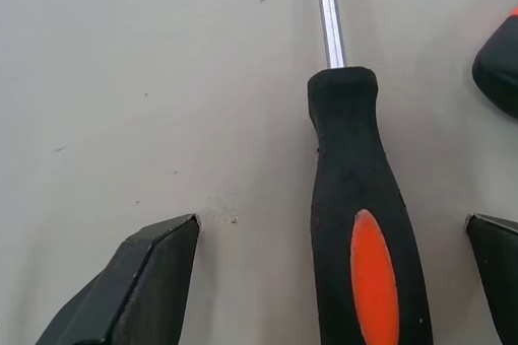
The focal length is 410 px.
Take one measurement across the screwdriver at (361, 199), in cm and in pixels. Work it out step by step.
Real size ≈ 2.0 cm
Opposite edges: (311, 205), (400, 196)
Size in pixels = √((400 − 311)² + (205 − 196)²) = 89 px
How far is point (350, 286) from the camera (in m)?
0.082
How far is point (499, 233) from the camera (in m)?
0.086
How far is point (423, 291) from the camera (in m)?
0.083
